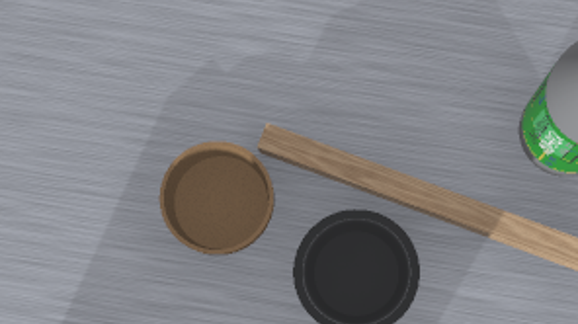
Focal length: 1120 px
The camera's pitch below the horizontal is 80 degrees.
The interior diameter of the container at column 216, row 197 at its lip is 56 mm.
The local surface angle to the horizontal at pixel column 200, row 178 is 1 degree.
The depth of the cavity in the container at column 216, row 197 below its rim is 21 mm.
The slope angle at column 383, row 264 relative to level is 0 degrees.
